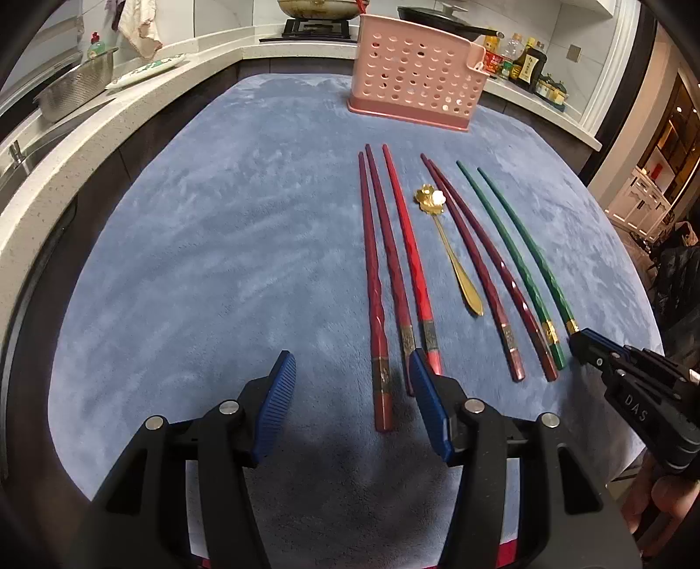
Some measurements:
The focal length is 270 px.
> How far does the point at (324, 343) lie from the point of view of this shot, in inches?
5.6 in
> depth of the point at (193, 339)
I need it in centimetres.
13.4 cm
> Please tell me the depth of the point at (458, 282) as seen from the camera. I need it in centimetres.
17.8 cm
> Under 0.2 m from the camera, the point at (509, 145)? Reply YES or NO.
NO
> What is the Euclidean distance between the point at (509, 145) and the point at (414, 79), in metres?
0.203 m
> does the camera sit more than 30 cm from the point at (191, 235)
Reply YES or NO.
NO
